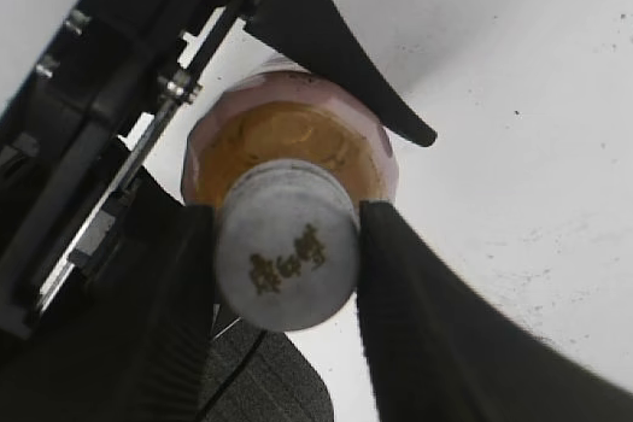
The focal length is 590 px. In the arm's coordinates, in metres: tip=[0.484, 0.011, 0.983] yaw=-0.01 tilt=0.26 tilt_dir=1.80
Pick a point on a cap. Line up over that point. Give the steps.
Cap: at (286, 258)
Where the gripper would land: (289, 251)
Error right in the image ≈ 0.000 m
Error up in the image ≈ 0.004 m
Image right, in the arm's axes = (cos(yaw), sin(yaw)) = (cos(-0.01), sin(-0.01)) = (1.000, -0.010)
Image up, in the arm's axes = (-sin(yaw), cos(yaw)) = (0.010, 1.000)
Move = error right * image right + error up * image up = 0.000 * (1.000, -0.010) + 0.004 * (0.010, 1.000) = (0.000, 0.004) m
Goal = tip + move = (0.484, 0.011) + (0.000, 0.004) = (0.484, 0.015) m
Length of the move = sqrt(0.000^2 + 0.004^2) = 0.004 m
Lined up to begin with (within 0.02 m)? 0.004 < 0.02, so yes
